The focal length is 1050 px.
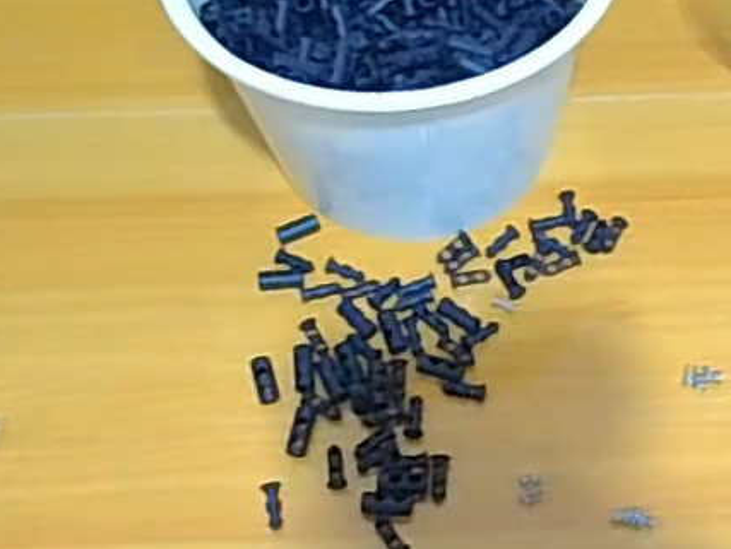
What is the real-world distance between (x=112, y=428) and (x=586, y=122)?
0.234m

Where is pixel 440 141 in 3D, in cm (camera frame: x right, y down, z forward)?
(2.8, -5.0, 39.4)

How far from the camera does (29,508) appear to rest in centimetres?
40.1

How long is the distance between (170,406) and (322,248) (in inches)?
3.45

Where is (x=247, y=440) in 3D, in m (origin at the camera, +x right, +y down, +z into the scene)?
(-0.043, 0.061, 0.402)

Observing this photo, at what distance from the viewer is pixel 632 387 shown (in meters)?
0.398

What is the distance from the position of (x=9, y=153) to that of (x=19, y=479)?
155mm

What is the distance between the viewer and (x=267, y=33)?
40.4cm

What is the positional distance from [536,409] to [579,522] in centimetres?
4.6

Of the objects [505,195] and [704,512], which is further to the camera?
[505,195]

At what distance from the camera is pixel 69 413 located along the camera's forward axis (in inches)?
16.50

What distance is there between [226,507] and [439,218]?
141mm

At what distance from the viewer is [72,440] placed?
0.413m

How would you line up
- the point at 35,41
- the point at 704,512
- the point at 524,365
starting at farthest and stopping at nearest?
the point at 35,41, the point at 524,365, the point at 704,512

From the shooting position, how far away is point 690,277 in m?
0.418

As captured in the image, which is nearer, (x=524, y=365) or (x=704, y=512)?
(x=704, y=512)

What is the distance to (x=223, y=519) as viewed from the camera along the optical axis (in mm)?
386

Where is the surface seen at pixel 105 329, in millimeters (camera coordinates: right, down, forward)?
(-101, 21, 436)

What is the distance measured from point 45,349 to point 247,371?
0.268ft

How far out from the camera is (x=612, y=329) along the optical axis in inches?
16.18

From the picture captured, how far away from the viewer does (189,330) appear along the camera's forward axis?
43.1 cm

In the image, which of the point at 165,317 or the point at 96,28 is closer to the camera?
the point at 165,317

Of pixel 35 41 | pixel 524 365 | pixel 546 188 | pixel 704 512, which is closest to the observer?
pixel 704 512
